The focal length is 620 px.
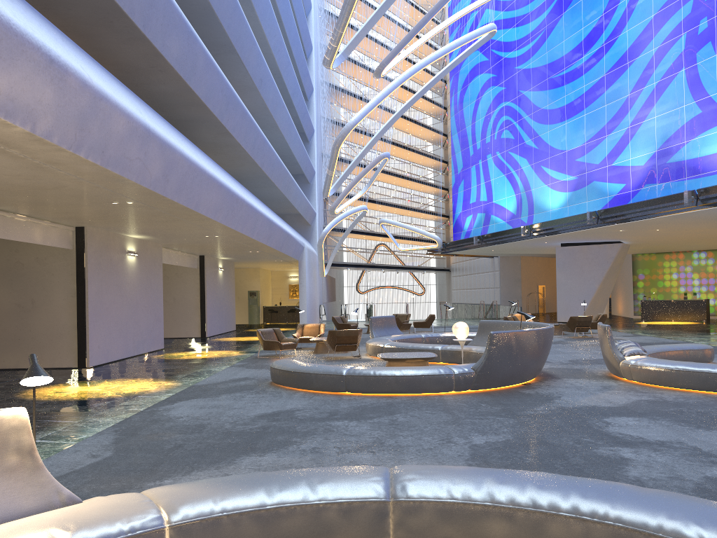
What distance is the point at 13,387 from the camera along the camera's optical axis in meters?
11.9

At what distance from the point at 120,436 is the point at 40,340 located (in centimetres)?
917

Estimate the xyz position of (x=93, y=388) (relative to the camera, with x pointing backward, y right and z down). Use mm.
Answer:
(-11553, -4934, 1828)

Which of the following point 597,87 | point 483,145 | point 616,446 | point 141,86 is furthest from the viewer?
point 483,145

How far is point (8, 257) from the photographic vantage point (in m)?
15.1

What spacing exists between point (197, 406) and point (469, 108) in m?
32.8

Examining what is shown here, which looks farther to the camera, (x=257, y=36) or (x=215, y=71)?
(x=257, y=36)

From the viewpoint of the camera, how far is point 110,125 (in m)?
8.23

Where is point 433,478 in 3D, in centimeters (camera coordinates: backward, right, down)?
(-402, 48, 122)

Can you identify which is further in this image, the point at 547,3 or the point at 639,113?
the point at 547,3

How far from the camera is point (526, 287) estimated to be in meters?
45.6

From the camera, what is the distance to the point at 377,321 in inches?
718

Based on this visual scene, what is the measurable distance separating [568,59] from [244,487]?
2905 centimetres

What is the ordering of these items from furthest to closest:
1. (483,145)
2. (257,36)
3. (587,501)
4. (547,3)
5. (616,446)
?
(483,145)
(547,3)
(257,36)
(616,446)
(587,501)

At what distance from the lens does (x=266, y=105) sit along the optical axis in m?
22.5

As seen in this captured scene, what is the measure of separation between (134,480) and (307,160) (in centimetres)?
2992

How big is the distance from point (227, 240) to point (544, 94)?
61.3ft

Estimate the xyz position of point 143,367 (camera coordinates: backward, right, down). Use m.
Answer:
(-14.98, -5.20, 1.86)

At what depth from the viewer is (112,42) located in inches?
484

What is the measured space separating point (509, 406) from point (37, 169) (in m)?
7.37

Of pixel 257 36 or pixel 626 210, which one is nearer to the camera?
pixel 626 210

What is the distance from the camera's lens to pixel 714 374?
937 centimetres

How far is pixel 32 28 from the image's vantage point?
6.34 m
